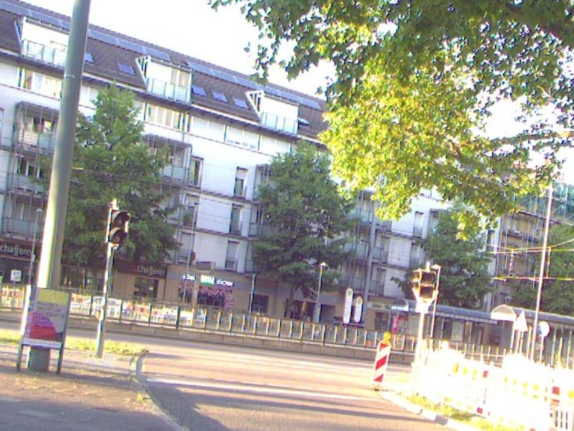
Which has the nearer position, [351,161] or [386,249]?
[351,161]

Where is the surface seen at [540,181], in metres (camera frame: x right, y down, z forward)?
(7.31, -0.92, 23.22)

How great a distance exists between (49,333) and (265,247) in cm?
4491

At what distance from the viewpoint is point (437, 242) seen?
222 feet

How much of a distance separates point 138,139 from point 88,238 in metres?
7.37

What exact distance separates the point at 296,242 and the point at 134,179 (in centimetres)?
1359

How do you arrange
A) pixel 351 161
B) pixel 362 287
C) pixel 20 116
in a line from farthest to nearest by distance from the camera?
pixel 362 287, pixel 20 116, pixel 351 161

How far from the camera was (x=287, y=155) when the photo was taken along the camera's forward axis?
204ft

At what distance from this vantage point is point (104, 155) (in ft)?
164

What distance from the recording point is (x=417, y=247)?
241 feet

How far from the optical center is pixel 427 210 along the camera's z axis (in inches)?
2911

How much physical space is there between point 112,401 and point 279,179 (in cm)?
4980

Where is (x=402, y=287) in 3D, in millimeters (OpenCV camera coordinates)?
(10020, 5985, 69525)

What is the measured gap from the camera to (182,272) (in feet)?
199

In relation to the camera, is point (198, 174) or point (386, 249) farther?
point (386, 249)

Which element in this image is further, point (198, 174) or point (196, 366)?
point (198, 174)

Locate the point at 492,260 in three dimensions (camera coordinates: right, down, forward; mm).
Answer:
(20198, 4168, 78330)

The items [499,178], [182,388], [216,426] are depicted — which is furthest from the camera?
[499,178]

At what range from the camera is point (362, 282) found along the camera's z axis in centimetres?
6780

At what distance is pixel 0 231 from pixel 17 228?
1.52 m

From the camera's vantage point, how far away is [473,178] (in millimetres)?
24087

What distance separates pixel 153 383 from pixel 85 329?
16247 mm

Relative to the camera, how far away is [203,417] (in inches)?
431
